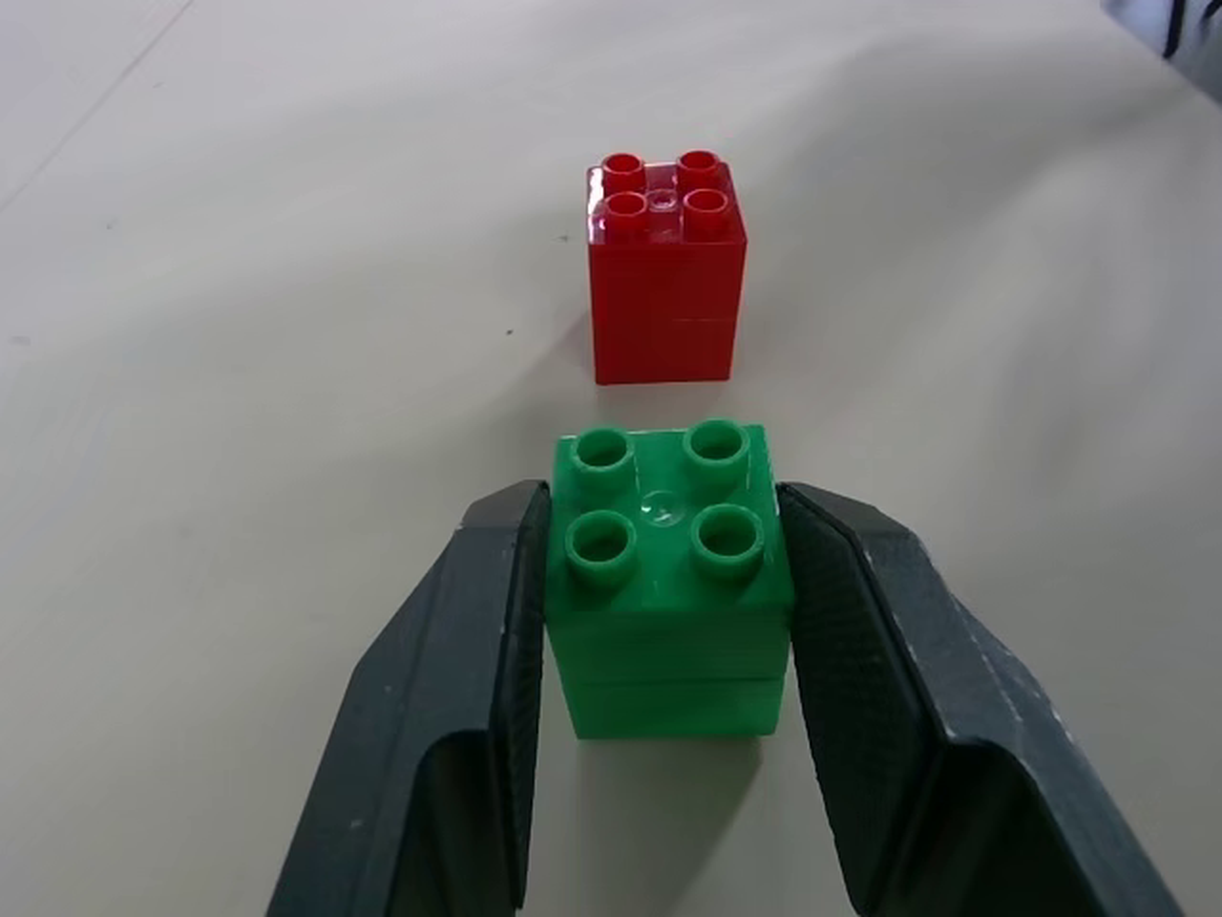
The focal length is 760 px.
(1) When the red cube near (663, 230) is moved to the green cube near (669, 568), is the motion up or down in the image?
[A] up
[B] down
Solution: B
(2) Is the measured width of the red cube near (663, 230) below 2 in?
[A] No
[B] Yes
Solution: B
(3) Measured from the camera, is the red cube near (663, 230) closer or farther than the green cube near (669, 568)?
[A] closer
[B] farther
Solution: B
